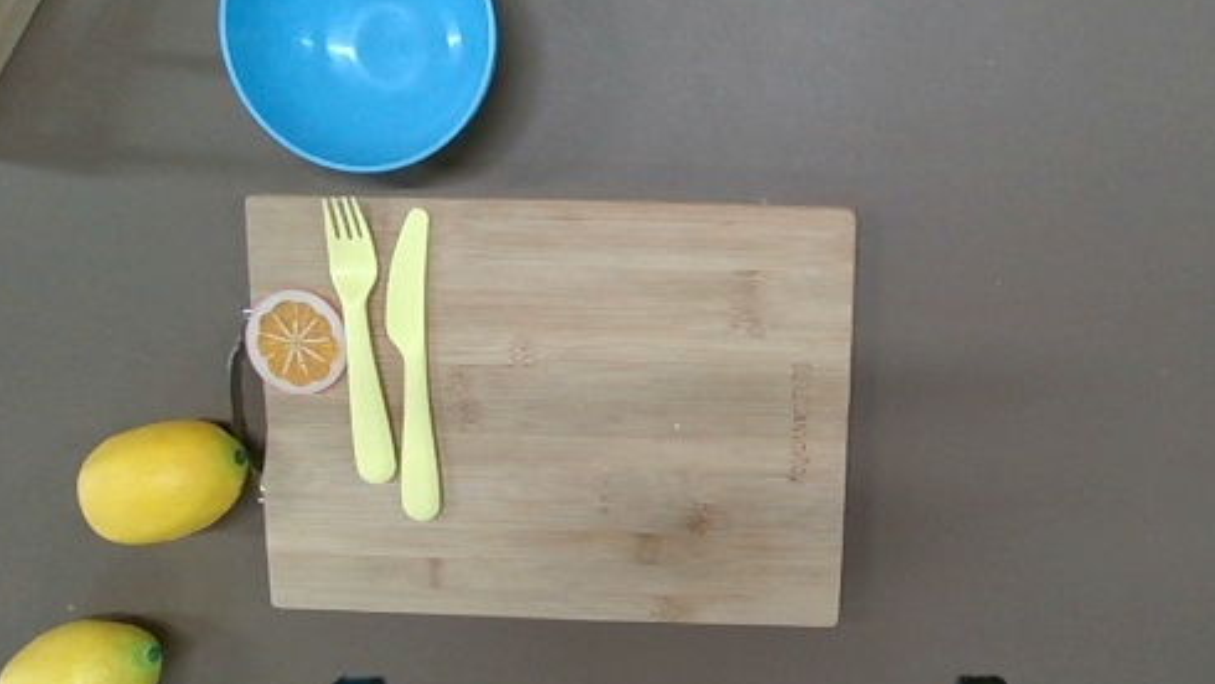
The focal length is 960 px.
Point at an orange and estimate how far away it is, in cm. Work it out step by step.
Location: (293, 325)
Endpoints: (295, 291), (295, 392)
Apparent size = 392 - 291 = 101 px
True size ≈ 5.7 cm
Depth = focal length × true size / apparent size = 960 × 5.7 / 101 = 54.2 cm
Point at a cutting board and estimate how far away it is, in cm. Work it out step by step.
Location: (640, 360)
Endpoints: (266, 400), (846, 418)
Apparent size = √((846 - 266)² + (418 - 400)²) = 580 px
True size ≈ 32.2 cm
Depth = focal length × true size / apparent size = 960 × 32.2 / 580 = 53.3 cm
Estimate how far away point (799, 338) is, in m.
0.519
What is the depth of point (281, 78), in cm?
48.6
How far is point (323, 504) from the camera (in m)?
0.544
